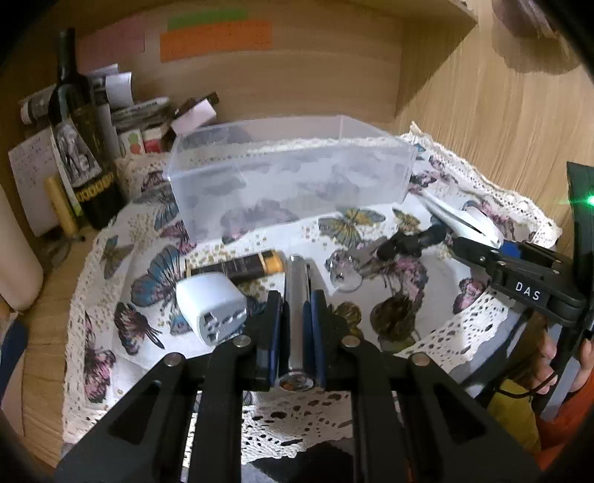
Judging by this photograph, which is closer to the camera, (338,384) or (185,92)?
(338,384)

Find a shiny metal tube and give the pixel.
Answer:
(296, 297)

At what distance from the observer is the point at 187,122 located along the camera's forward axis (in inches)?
11.49

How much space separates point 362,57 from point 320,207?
16.08 inches

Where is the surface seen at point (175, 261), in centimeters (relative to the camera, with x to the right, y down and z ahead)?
(-10.7, 1.8, 17.8)

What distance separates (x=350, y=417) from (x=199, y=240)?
7.28 inches

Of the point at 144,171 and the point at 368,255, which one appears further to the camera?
the point at 144,171

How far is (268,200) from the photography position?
0.199 m

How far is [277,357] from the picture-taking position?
7.0cm

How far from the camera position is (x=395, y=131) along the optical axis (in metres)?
0.497

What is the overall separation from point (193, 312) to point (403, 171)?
250 millimetres

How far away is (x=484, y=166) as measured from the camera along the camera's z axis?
294 millimetres

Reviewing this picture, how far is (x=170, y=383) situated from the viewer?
0.049 m

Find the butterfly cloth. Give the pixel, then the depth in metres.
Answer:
(111,297), 0.137 metres

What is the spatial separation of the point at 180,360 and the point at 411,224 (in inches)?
9.68

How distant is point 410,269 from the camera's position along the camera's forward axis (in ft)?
0.591

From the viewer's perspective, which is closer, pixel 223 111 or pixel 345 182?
pixel 345 182

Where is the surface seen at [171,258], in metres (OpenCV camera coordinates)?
(-0.112, 0.016, 0.180)

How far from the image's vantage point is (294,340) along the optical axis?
0.085m
